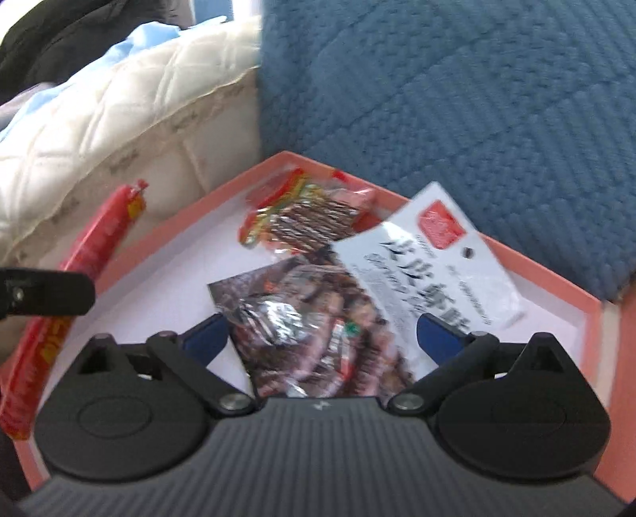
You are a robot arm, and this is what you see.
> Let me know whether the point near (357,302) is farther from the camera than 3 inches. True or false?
True.
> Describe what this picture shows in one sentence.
A black gripper with blue tips reaches over a white tray with a pink rim that holds snack packets, with a red wrapped stick at the left and quilted blue and cream fabric behind.
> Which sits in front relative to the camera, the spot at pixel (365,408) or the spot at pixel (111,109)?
The spot at pixel (365,408).
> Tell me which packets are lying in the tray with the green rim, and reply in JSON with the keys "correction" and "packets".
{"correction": "The tray's rim is pink, not green.", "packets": ["a dark and white packet with printed writing", "a smaller clear packet with red and yellow parts"]}
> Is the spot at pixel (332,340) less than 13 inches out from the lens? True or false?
True.
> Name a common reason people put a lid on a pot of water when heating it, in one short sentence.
A lid traps heat so the water boils faster.
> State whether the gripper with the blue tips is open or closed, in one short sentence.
The gripper is open.
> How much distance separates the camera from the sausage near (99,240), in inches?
4.3 inches.
